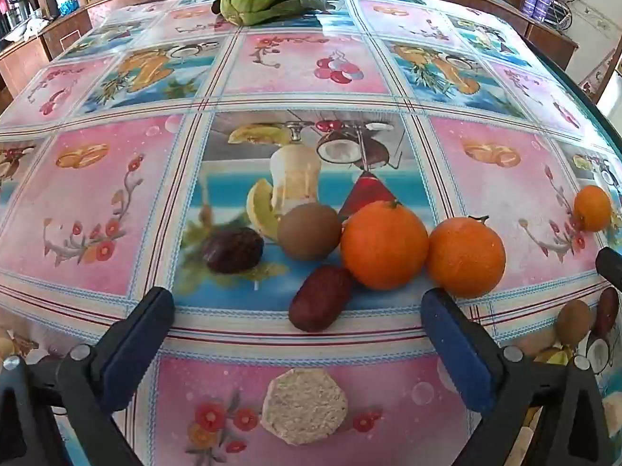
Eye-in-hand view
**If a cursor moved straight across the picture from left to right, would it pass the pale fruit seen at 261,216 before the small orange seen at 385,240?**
yes

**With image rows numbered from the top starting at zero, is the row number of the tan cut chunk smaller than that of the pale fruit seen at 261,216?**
no

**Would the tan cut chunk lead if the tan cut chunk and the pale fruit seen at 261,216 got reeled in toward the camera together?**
yes

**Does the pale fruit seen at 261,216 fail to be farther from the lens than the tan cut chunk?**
no

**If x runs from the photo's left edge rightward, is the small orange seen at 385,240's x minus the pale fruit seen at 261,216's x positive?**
yes

